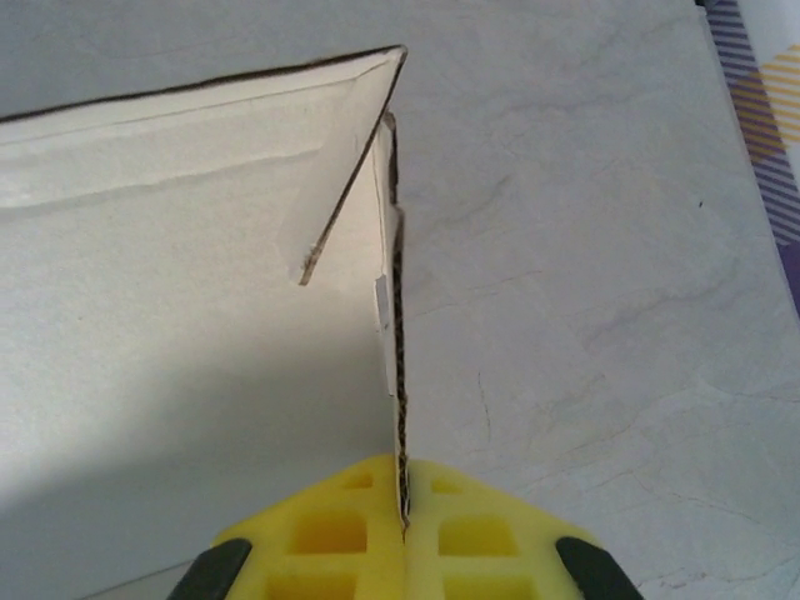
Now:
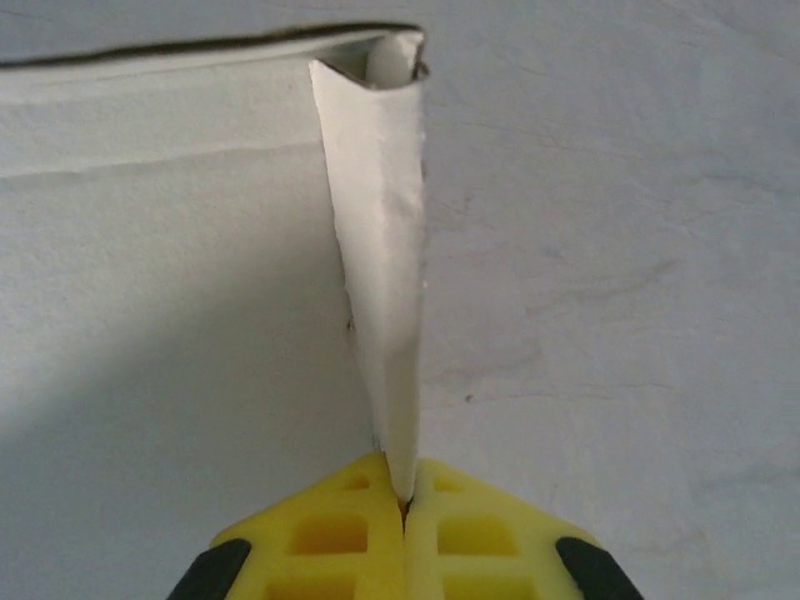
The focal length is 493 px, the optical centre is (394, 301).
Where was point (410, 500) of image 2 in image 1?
on the gripper
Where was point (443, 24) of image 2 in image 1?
[268, 43]
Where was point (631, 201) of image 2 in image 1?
[461, 141]
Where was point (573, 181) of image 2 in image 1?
[411, 137]
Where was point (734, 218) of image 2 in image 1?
[540, 134]
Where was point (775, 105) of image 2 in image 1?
[539, 47]
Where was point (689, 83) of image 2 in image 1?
[472, 44]
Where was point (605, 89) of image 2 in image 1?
[412, 63]
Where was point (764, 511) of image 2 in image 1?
[638, 343]
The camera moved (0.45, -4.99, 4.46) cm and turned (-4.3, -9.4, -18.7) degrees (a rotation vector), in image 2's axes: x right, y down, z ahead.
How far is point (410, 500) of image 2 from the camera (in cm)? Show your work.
In image 1: it moves with the camera, so can't triangulate
Depth by eye ≈ 7.5 cm
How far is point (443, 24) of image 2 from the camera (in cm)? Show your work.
In image 1: (268, 43)
Lens distortion: small
Without the rotation = (268, 43) rotated by (4.3, 9.4, 18.7) degrees = (444, -16)
Parallax in y = -16 − 24 = -40 px
Pixels from centre = -16 − 301 = -317 px
Depth = (focal length × move down − pixels from centre × move ahead) / parallax = (493 × (-4.99) − (-317) × 4.46) / (-40) = (-2460.07 − (-1413.82)) / (-40) = -1046.25 / (-40) = 26.2 cm
